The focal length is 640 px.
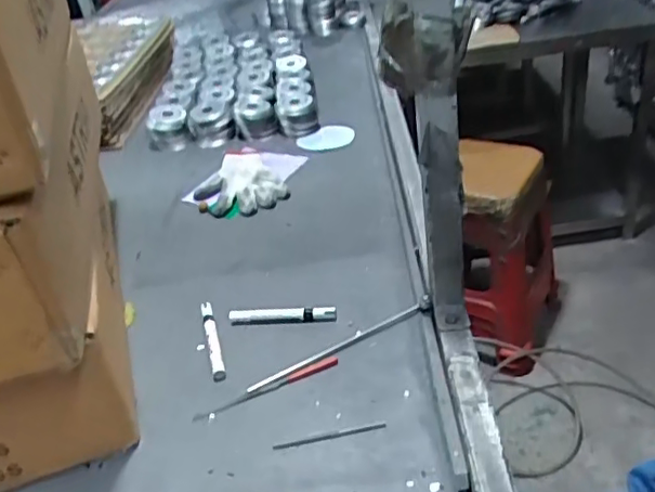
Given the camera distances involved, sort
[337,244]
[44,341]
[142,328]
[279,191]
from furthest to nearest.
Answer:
[279,191] > [337,244] > [142,328] > [44,341]

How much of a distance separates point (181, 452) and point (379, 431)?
0.212 metres

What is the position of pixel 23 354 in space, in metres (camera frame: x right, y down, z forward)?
(-0.254, 0.091, 0.554)

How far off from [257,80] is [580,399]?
1161 millimetres

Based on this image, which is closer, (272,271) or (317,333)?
(317,333)

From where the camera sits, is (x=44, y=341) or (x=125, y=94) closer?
(x=44, y=341)

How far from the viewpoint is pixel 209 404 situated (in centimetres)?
74.7

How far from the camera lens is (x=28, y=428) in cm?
65.2

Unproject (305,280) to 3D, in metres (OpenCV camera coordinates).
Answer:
(-0.030, 0.048, 0.910)

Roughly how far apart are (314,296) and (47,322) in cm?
37.8

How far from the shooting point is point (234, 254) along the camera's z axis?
0.988 m

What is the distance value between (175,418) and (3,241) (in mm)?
317

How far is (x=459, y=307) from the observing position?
821 mm

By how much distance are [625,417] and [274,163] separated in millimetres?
1139

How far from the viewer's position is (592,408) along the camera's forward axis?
166.0cm

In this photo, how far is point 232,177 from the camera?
1173mm

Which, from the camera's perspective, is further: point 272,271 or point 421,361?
point 272,271

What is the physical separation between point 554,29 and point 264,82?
3.832 feet

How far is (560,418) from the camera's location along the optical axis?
1.611 metres

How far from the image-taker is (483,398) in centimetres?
69.6

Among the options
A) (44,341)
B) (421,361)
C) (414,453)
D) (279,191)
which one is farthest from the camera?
(279,191)

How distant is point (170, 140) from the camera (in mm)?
1307

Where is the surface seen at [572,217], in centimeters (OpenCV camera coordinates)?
(90.7, -10.6, 233.4)
